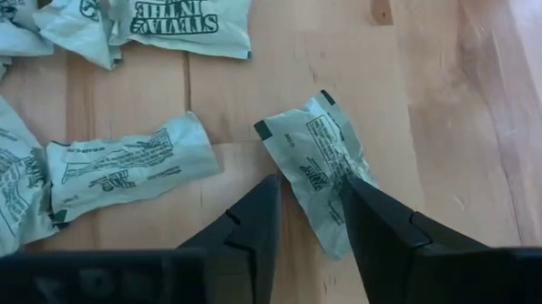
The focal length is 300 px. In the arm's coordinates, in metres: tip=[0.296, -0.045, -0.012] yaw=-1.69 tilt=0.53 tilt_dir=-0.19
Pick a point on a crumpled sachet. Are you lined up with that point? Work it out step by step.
Crumpled sachet: at (332, 219)
Where the gripper would land: (318, 191)
Gap right in the picture ≈ 0.005 m
Gap up in the picture ≈ -0.010 m
Picture right, in the arm's axes = (cos(yaw), sin(yaw)) = (cos(-1.69), sin(-1.69)) = (-0.119, -0.993)
Picture up, in the arm's axes = (-sin(yaw), cos(yaw)) = (0.993, -0.119)
Move = gap right * picture right + gap up * picture up = 0.005 * (-0.119, -0.993) + (-0.010) * (0.993, -0.119) = (-0.011, -0.004) m
New position = tip + move = (0.296, -0.045) + (-0.011, -0.004) = (0.285, -0.049) m
Length of the move = sqrt((-0.011)^2 + (-0.004)^2) = 0.012 m
Lined up (within 0.02 m)? 0.012 < 0.02, so yes
